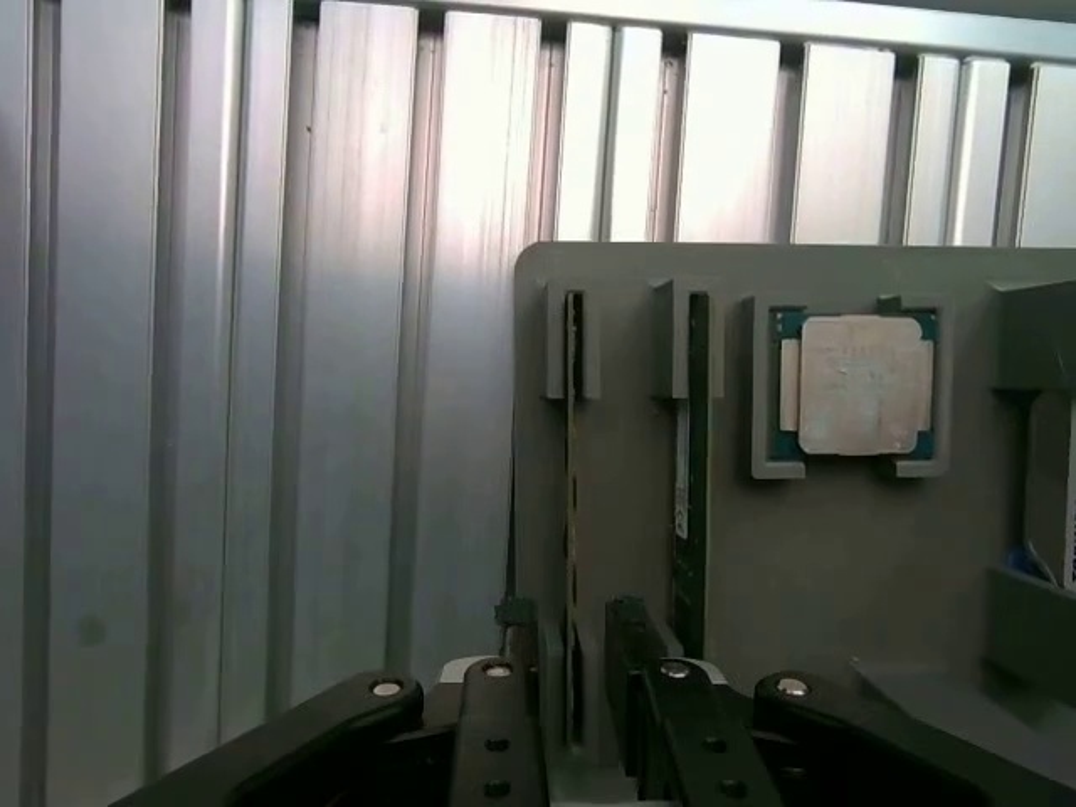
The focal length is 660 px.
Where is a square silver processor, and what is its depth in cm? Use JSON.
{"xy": [865, 385], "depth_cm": 20.4}
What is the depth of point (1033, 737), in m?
0.186
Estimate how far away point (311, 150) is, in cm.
21.4
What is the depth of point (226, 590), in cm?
21.9
